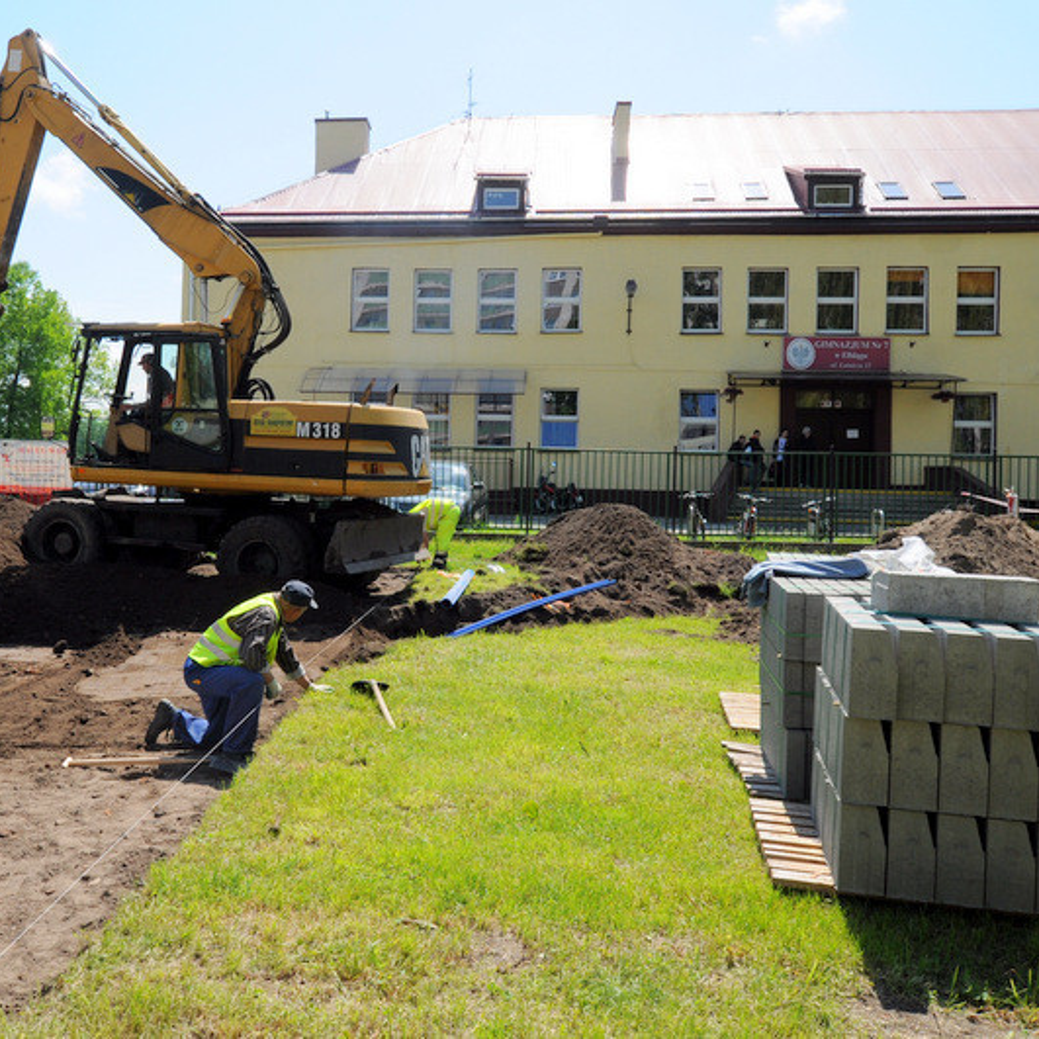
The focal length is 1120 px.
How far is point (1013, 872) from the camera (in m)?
4.67
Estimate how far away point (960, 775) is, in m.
4.66
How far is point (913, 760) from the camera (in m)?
4.72
